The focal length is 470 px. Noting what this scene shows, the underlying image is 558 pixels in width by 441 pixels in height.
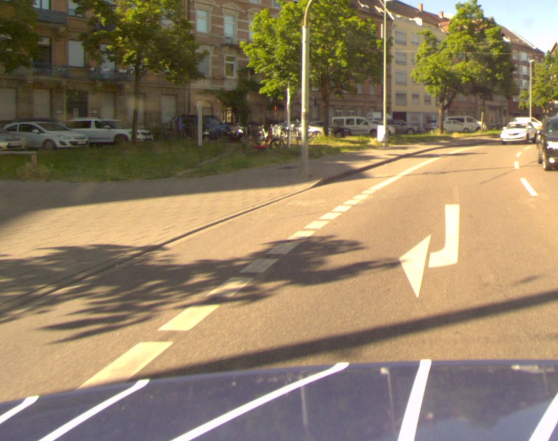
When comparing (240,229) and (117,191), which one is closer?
(240,229)

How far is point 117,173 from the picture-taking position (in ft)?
52.4

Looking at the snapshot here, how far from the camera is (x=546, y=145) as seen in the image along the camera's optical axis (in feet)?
41.4

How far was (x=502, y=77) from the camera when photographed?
3650 cm

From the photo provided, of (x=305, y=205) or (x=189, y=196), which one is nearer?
(x=305, y=205)

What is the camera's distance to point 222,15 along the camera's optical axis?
43.0 m

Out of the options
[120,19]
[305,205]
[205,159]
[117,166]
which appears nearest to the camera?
[305,205]

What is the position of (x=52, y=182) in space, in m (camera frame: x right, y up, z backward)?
(-5.31, 1.11, -14.09)

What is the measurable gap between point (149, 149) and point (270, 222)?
17.8 m

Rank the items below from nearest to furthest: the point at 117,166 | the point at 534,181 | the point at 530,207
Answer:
the point at 530,207 < the point at 534,181 < the point at 117,166

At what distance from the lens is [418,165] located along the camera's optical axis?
18.0 m

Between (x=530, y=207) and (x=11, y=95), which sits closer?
(x=530, y=207)

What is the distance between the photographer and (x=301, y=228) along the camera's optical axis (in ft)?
26.8

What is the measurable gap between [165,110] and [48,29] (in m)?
9.40

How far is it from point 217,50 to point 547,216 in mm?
40136

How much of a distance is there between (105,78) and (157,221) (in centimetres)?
3277

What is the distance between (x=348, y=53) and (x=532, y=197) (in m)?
21.1

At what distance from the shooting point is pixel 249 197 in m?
11.5

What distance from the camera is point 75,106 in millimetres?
38245

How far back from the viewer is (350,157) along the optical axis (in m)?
21.4

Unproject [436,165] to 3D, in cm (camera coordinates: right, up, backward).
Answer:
(609, 196, -1768)

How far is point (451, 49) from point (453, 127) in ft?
39.2

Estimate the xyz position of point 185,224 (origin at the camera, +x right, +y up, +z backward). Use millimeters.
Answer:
(-1406, -22, -8918)
